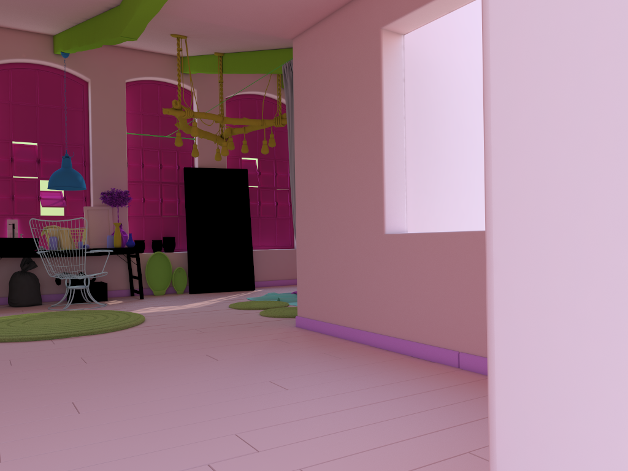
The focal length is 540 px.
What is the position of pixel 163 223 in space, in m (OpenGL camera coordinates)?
(-2.65, 0.32, -9.57)

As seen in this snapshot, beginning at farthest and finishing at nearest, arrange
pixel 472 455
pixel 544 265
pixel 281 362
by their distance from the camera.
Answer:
pixel 281 362 → pixel 472 455 → pixel 544 265

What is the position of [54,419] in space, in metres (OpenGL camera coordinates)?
(-1.32, -0.90, -2.76)

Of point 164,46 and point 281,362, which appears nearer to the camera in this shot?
point 281,362

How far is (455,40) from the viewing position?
4.89m

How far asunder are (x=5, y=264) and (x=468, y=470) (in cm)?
796

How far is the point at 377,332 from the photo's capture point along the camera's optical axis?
444 centimetres

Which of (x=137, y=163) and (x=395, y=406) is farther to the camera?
(x=137, y=163)

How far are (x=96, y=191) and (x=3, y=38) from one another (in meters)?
2.56

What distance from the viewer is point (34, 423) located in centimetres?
271

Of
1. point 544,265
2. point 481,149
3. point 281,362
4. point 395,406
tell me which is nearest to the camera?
point 544,265

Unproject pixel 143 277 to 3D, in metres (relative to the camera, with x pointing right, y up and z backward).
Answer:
(-2.88, -0.60, -9.16)

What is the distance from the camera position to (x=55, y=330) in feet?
17.3

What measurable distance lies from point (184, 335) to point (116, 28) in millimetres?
2826

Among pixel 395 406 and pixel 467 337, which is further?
pixel 467 337

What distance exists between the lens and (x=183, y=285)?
9337 millimetres

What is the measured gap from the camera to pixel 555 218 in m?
0.63

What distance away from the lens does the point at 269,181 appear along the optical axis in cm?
1068

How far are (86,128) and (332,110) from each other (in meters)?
5.57

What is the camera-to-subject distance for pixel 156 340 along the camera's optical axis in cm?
493

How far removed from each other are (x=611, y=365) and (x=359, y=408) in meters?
2.41

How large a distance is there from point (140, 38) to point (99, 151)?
2.25m

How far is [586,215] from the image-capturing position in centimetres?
59
